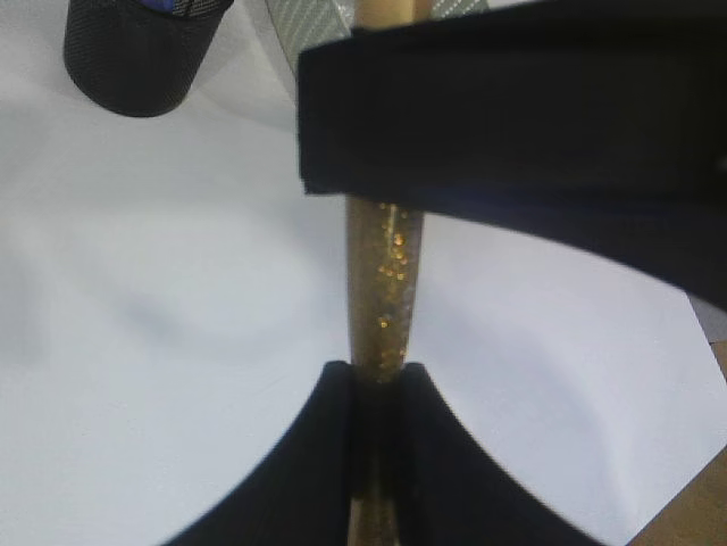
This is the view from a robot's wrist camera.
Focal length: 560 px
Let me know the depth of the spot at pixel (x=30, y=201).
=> Around 315mm
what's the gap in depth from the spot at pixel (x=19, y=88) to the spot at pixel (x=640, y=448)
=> Around 170mm
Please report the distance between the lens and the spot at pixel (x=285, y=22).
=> Around 419mm
